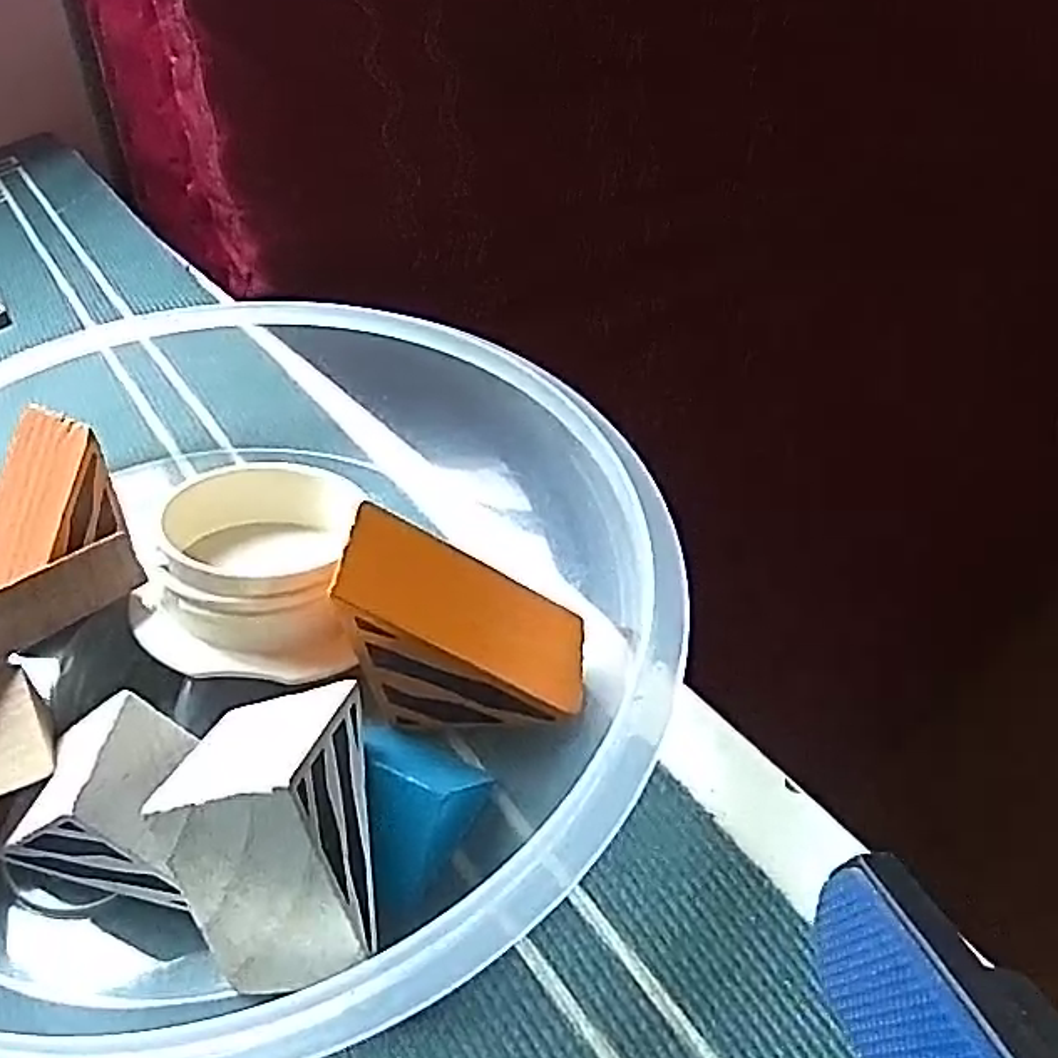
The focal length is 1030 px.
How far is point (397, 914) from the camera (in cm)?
18.8
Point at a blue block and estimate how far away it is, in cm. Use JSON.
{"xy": [427, 794], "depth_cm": 18.9}
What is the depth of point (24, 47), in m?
0.534
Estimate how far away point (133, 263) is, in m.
0.409
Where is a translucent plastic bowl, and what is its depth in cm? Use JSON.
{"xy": [456, 432], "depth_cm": 27.5}
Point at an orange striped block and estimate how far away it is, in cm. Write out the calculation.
Pixel: (456, 643)
Edge pixels: (334, 585), (575, 712)
Apparent size = √((575 − 334)² + (712 − 585)²) = 272 px
Real size ≈ 5.7 cm
Distance = focal length × real size / apparent size = 1030 × 5.7 / 272 = 21.6 cm
